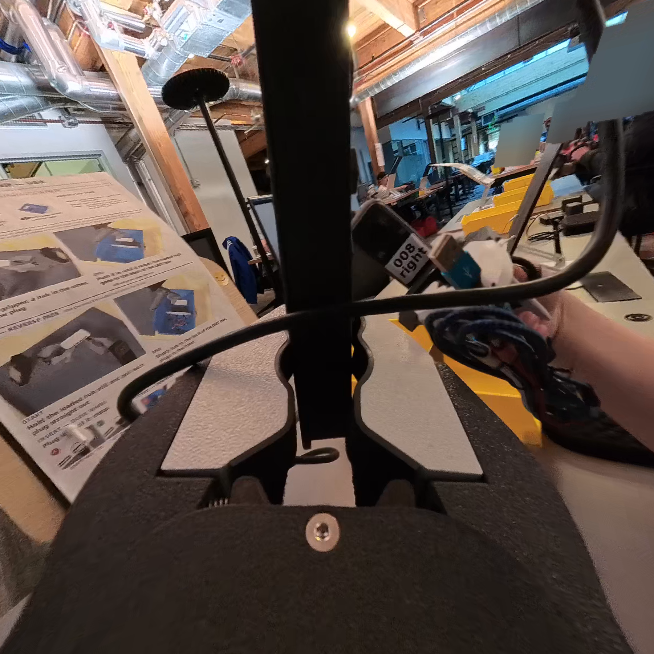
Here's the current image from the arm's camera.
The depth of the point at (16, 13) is 2.09 metres.
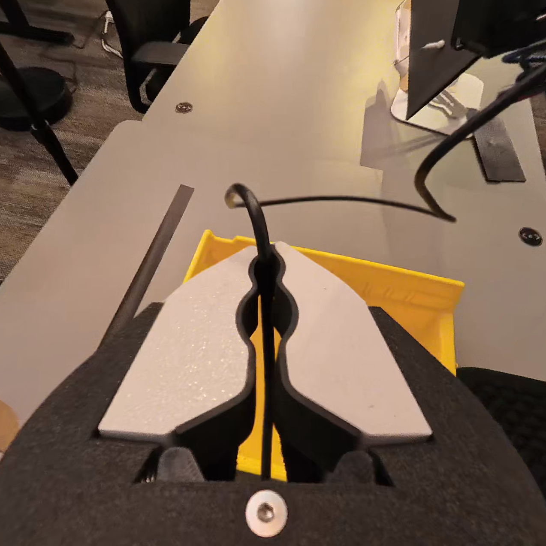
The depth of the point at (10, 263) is 1.24 metres.
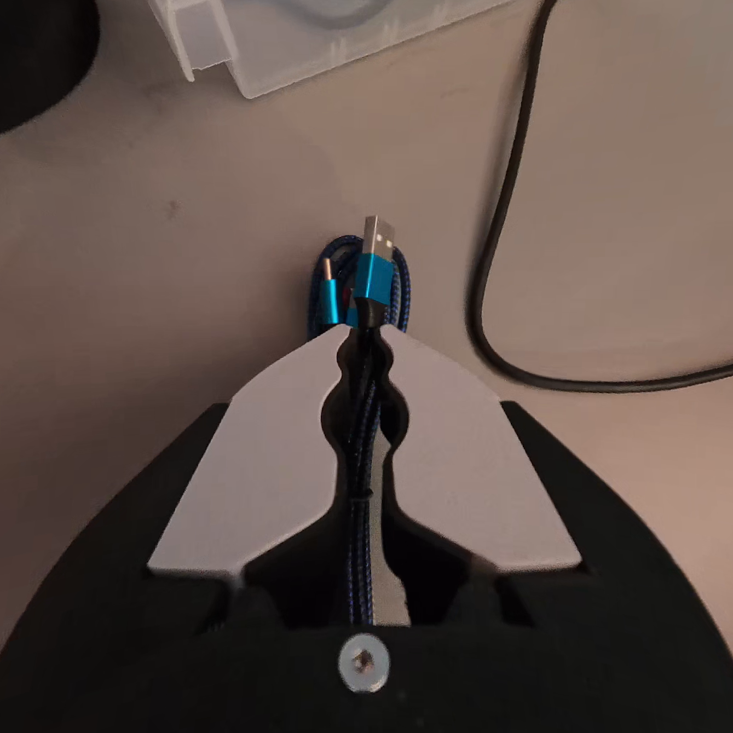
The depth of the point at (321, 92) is 0.18 metres.
